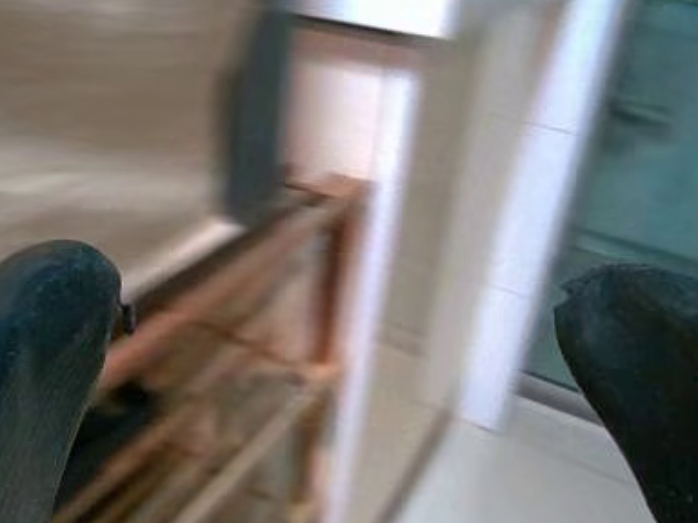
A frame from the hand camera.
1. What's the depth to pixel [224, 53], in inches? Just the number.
15.1
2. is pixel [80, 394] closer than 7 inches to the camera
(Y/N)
Y
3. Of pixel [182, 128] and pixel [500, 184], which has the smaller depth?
pixel [182, 128]
